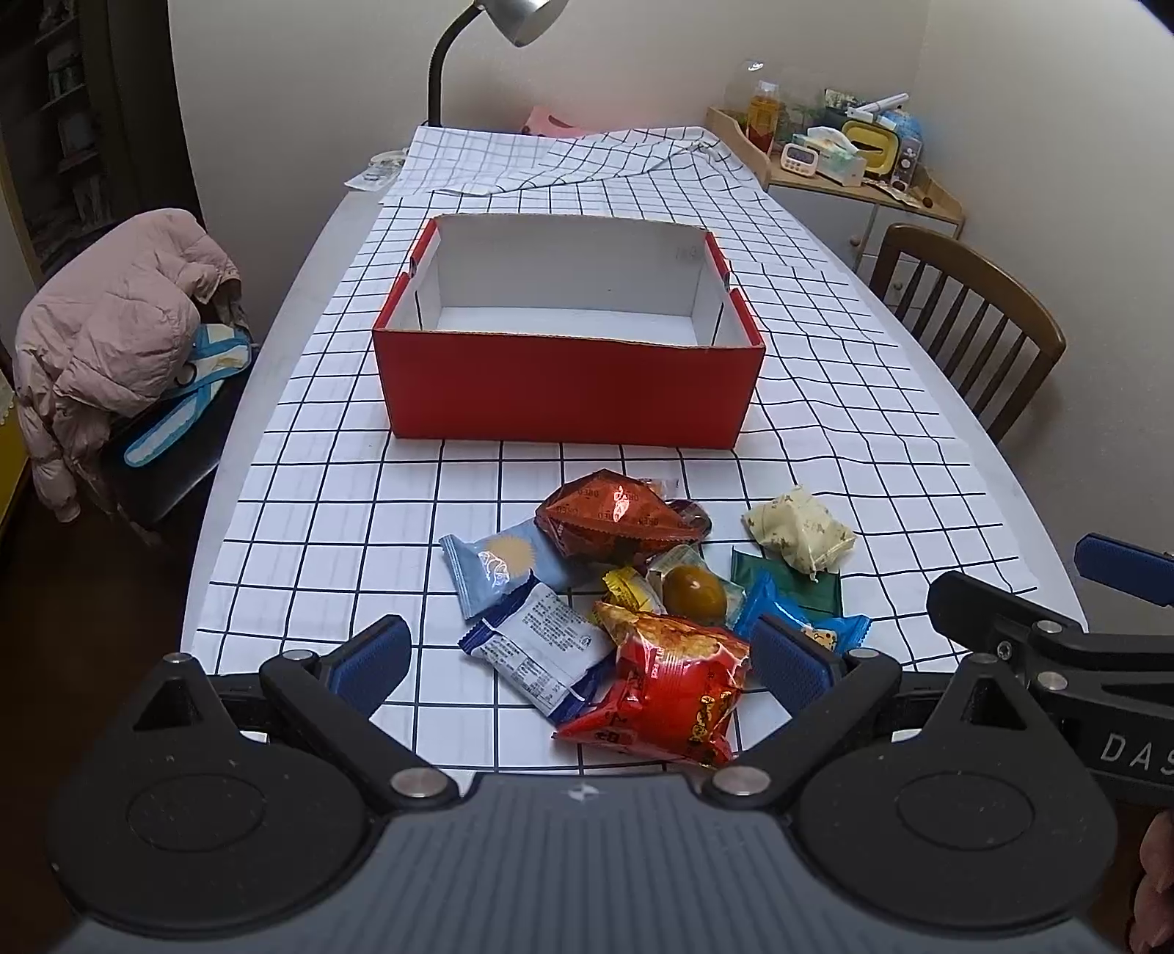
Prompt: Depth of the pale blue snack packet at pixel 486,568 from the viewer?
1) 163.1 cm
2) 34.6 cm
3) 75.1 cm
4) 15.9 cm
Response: 2

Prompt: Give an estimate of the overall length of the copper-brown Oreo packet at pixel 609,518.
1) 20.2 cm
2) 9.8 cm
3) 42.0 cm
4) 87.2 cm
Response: 2

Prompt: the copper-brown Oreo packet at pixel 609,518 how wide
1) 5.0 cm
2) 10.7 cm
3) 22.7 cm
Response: 1

